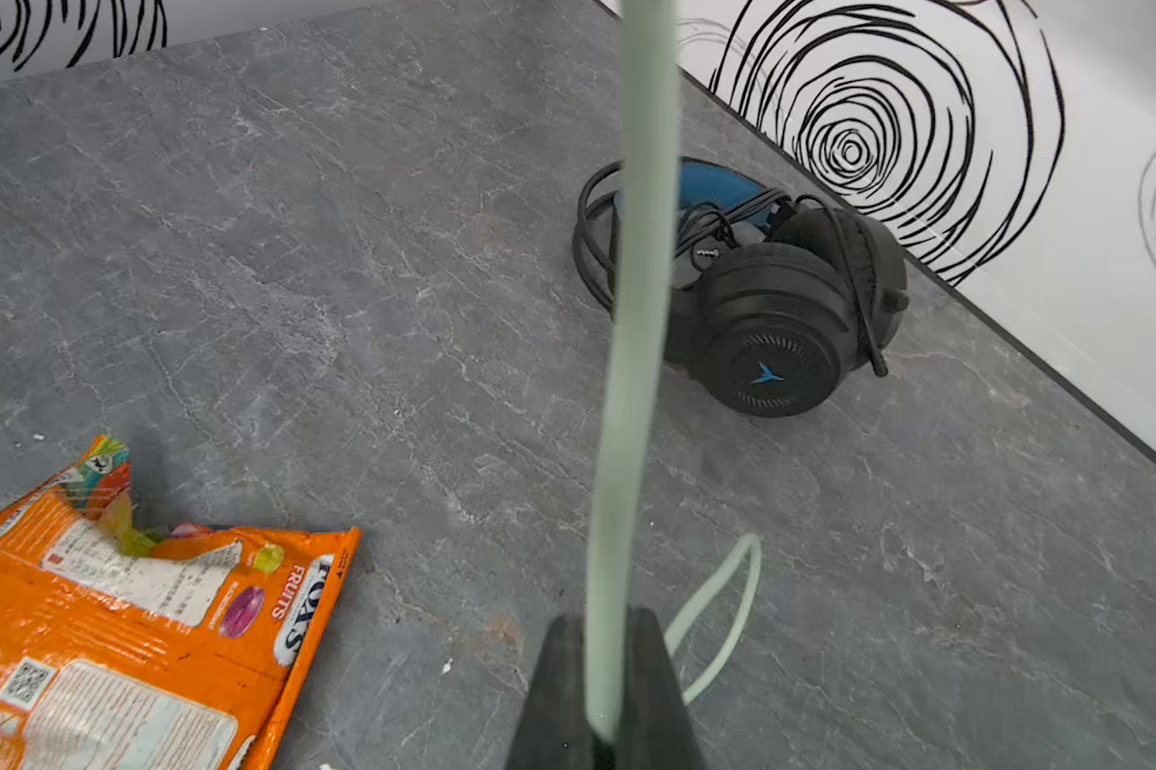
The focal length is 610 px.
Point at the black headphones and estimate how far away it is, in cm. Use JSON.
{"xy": [789, 309], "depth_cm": 32.5}
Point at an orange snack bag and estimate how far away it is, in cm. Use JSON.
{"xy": [68, 692], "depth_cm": 20.4}
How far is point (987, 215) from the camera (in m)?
0.51
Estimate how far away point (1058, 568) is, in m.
0.38
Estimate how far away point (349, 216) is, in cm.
41.3
